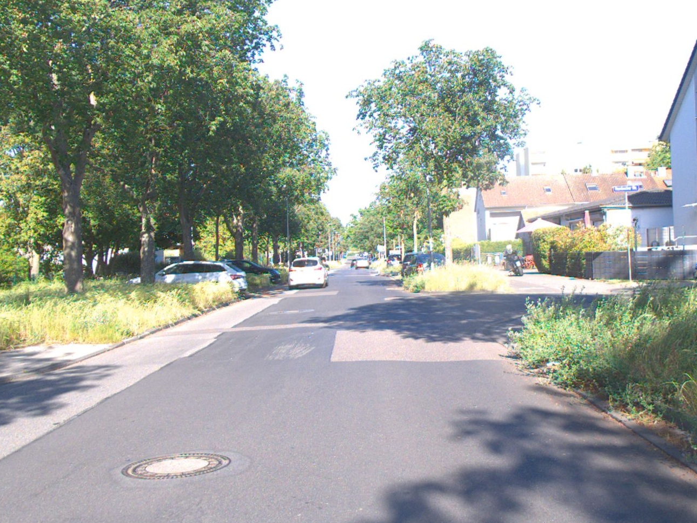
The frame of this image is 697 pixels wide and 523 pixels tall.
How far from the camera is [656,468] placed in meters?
6.21

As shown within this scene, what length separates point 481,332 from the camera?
55.1ft

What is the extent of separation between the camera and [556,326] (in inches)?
481

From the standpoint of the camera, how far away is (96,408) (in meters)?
9.31

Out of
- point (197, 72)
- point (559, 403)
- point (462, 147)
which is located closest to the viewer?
point (559, 403)

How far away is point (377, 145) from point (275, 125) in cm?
669

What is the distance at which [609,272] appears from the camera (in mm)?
33667

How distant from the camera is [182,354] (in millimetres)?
14575

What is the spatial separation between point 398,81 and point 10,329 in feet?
74.9

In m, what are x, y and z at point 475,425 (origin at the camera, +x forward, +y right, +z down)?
(7.85, 1.14, 1.41)

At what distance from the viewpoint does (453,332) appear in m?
16.7

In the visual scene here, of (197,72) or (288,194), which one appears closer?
(197,72)

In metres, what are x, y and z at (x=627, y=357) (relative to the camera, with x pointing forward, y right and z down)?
(9.19, 2.96, 0.97)

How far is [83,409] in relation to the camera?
9.22 m

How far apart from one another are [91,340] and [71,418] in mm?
8838

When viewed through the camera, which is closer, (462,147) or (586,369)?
(586,369)

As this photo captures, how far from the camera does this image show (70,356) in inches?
605

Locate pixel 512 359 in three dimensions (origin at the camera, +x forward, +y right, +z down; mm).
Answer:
(12516, 2360, 1351)

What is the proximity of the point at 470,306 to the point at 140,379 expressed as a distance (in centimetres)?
1269

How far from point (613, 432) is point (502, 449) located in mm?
1286

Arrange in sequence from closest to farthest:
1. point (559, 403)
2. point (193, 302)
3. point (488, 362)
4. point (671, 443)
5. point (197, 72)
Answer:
1. point (671, 443)
2. point (559, 403)
3. point (488, 362)
4. point (197, 72)
5. point (193, 302)

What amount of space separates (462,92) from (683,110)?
1477cm

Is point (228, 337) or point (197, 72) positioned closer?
point (228, 337)
